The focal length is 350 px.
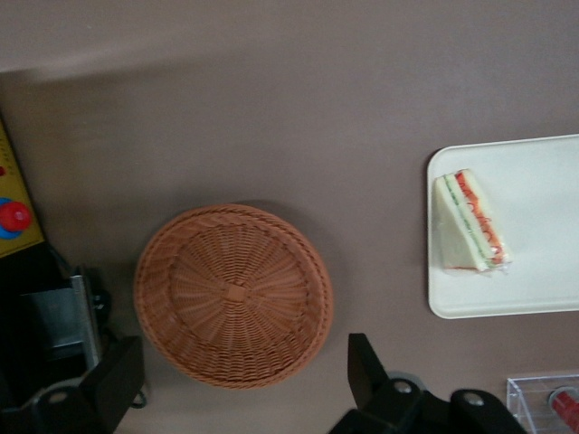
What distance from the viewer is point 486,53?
0.467 metres

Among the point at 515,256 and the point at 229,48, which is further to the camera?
the point at 515,256

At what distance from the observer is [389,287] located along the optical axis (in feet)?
1.814

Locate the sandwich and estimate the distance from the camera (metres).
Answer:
(469, 221), 0.469 metres

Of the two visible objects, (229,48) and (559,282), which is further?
(559,282)

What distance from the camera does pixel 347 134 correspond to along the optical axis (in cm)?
50.1

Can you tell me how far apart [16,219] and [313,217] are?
416mm

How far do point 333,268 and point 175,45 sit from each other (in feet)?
1.303

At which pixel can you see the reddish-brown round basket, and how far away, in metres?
[233, 293], 0.556 metres

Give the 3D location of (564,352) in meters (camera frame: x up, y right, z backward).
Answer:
(-0.210, 0.438, -0.563)

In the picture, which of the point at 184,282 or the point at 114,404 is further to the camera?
the point at 184,282

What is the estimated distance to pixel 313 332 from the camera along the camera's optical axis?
528 millimetres

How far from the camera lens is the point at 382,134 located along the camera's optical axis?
0.499 m

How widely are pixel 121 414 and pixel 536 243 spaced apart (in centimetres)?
58.6

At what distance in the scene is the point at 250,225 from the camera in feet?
1.693

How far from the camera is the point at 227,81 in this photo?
49.3 cm

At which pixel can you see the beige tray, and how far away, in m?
(535, 181), 0.501 m

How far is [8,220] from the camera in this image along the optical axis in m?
0.473

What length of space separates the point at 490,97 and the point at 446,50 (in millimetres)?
89

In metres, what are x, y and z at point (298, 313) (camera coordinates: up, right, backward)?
(-0.145, 0.010, -0.555)
